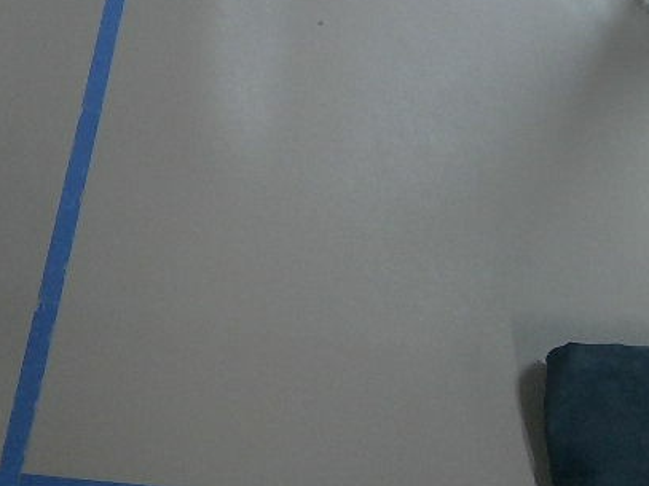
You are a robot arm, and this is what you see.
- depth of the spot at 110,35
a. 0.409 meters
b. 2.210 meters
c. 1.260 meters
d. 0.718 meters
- a
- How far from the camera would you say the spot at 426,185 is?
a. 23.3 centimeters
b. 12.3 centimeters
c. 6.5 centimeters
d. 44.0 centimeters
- d
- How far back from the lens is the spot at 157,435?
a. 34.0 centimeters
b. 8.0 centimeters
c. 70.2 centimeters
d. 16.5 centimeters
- a
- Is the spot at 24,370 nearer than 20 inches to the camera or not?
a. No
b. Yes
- b
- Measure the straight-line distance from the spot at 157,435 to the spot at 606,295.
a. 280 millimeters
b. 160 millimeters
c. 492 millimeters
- a
